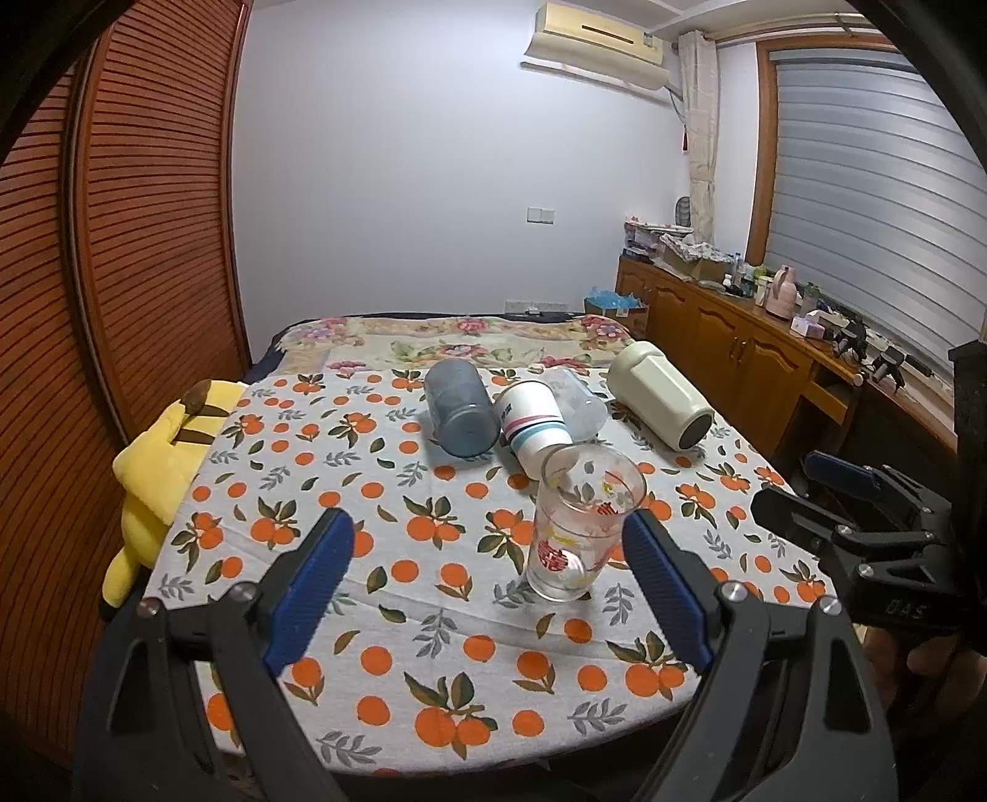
Between the wooden sideboard and the cream mug, the more distant from the lens is the wooden sideboard.
The blue-grey cup has a depth from the camera of 0.361 m.
The table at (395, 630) is at a depth of 0.220 m.
The blue-grey cup has a width of 0.063 m.
